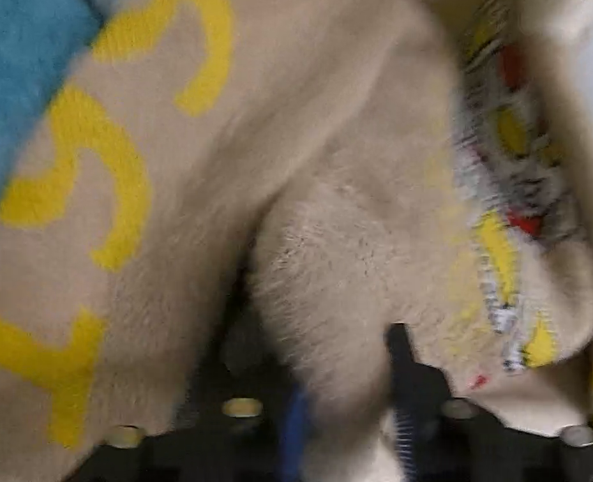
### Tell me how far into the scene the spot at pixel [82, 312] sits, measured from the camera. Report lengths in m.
It's 0.106 metres away.

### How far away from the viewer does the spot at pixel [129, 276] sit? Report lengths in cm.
Maybe 11.6 centimetres.

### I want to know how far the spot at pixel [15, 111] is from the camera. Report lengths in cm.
The depth is 9.5 centimetres.

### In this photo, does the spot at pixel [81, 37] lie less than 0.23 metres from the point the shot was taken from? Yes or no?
Yes.

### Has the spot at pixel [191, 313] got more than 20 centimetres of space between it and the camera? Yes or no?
No.

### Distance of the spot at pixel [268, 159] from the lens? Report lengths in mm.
The camera is 134 millimetres from the spot at pixel [268, 159].

